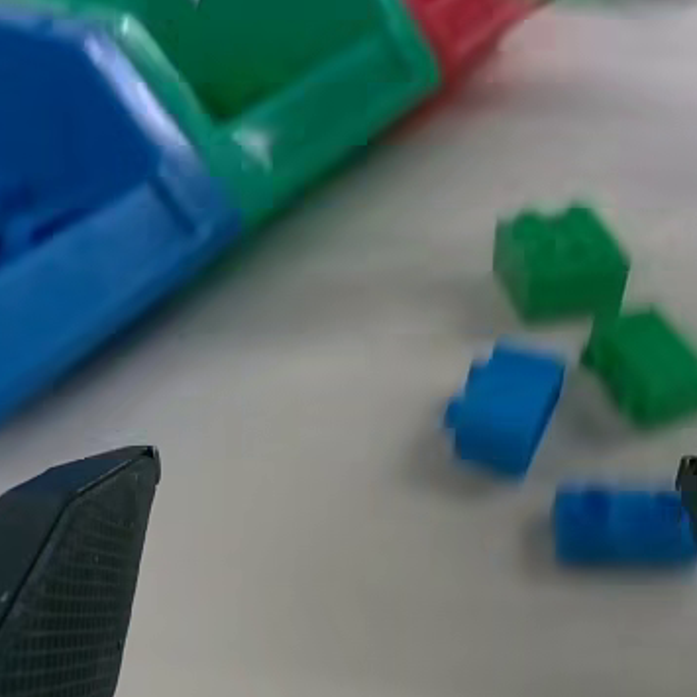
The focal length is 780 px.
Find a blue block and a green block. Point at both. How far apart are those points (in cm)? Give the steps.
Blue block: pixel (499, 417), depth ≈ 19.7 cm
Green block: pixel (656, 377), depth ≈ 20.2 cm
Difference in the image plane ≈ 4.3 cm
Depth difference = 20.2 - 19.7 = 0.5 cm
Straight-line distance = √(difference in the image plane² + depth difference²) = √(4.3² + 0.5²) = 4.3 cm
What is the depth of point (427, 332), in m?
0.234
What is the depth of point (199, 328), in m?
0.244
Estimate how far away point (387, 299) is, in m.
0.247
